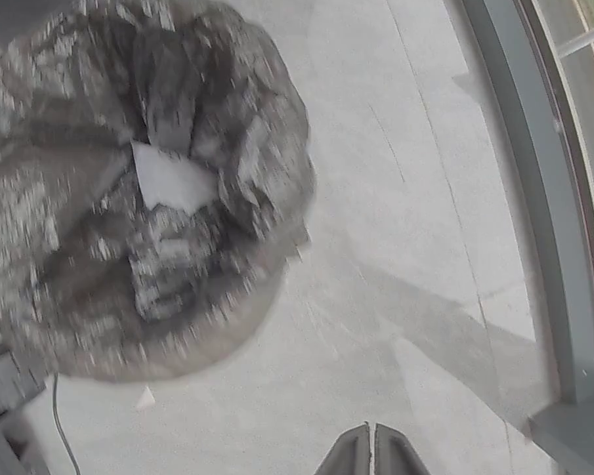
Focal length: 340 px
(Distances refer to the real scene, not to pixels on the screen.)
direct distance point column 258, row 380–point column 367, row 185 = 29.0 cm
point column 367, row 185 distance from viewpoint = 41.6 cm
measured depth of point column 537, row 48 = 37.6 cm
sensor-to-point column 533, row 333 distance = 44.1 cm
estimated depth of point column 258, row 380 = 43.7 cm
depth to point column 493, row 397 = 44.6 cm
